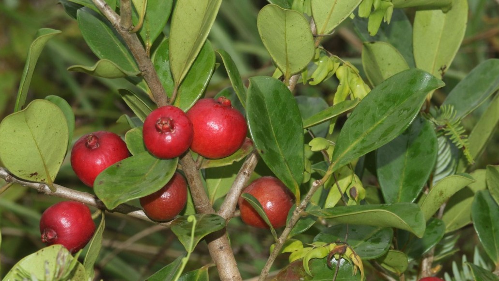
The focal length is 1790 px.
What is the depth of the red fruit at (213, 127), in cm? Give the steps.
Edge pixels: (218, 97), (218, 158)
Real size ≈ 2.8 cm
Apparent size = 158 - 97 = 61 px
Depth = focal length · real size / apparent size = 1790 · 2.8 / 61 = 82.2 cm
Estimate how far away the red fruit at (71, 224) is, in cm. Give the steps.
Edge pixels: (39, 227), (95, 227)
Real size ≈ 2.6 cm
Apparent size = 95 - 39 = 56 px
Depth = focal length · real size / apparent size = 1790 · 2.6 / 56 = 83.1 cm
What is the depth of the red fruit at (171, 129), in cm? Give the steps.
Edge pixels: (168, 105), (168, 159)
Real size ≈ 2.4 cm
Apparent size = 159 - 105 = 54 px
Depth = focal length · real size / apparent size = 1790 · 2.4 / 54 = 79.6 cm
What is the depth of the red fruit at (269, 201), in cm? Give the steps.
Edge pixels: (238, 202), (293, 202)
Real size ≈ 2.5 cm
Apparent size = 293 - 238 = 55 px
Depth = focal length · real size / apparent size = 1790 · 2.5 / 55 = 81.4 cm
